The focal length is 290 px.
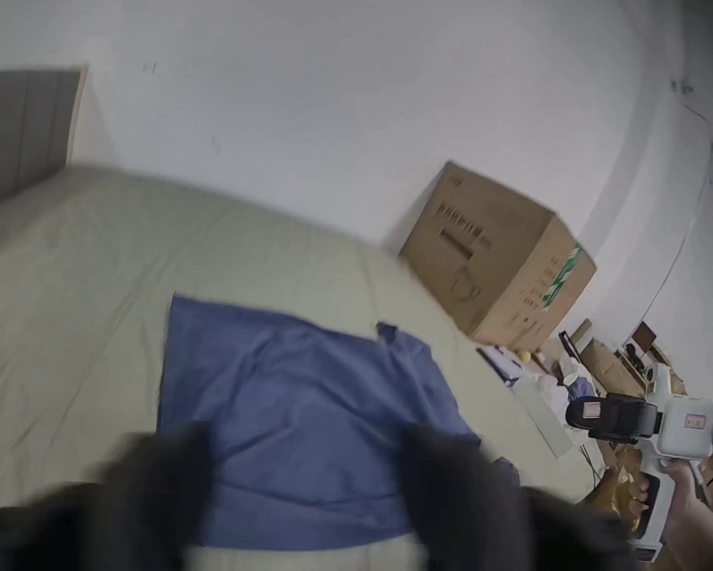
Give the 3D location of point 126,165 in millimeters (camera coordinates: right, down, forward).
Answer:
(-824, -465, 774)

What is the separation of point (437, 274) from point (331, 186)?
0.549 m

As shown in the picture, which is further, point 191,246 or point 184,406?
point 191,246

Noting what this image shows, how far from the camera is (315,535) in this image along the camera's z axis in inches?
8.96

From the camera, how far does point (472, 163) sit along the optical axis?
4.131 feet

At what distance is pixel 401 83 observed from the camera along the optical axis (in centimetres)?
95.9

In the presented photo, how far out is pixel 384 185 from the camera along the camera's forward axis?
1190mm

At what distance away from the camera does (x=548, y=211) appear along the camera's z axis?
2.480ft

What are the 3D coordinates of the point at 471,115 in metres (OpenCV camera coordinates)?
(0.544, -0.761, 1.116)

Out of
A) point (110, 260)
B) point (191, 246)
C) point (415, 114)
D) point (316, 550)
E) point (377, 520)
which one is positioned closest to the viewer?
point (316, 550)

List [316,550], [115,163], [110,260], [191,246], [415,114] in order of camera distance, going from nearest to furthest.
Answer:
1. [316,550]
2. [110,260]
3. [191,246]
4. [115,163]
5. [415,114]

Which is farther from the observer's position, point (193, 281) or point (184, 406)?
point (193, 281)

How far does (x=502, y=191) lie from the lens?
0.936 m

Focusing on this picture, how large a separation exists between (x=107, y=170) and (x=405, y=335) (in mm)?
1118

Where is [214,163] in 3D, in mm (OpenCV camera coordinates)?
(-500, -458, 909)

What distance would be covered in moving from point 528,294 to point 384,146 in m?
0.772

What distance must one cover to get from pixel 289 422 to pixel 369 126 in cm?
106.2

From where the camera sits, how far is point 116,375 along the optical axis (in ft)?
0.848

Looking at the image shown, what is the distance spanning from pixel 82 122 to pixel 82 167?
0.183 meters

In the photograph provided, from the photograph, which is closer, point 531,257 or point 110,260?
point 110,260

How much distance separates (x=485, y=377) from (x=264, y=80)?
1.178 metres

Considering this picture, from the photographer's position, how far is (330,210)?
1174mm

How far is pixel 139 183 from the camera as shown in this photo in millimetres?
729
